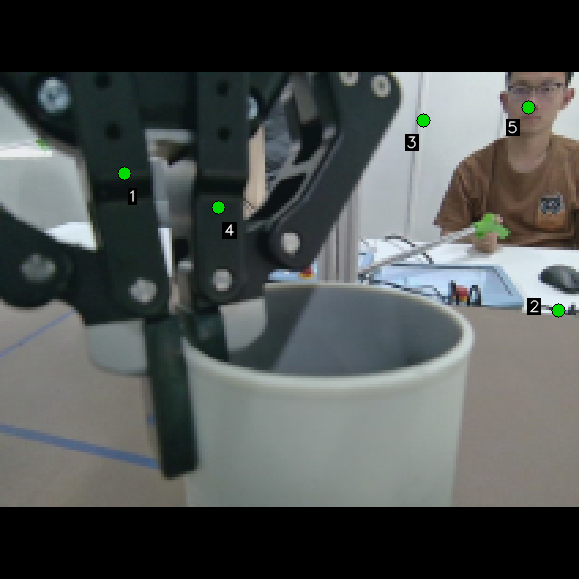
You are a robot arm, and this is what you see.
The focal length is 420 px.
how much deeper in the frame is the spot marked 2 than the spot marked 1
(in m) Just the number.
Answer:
0.76
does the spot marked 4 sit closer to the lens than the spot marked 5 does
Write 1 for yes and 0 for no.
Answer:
1
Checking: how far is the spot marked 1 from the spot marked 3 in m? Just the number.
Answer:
2.47
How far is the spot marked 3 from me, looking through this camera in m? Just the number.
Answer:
2.27
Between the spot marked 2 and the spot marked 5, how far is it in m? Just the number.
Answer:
0.71
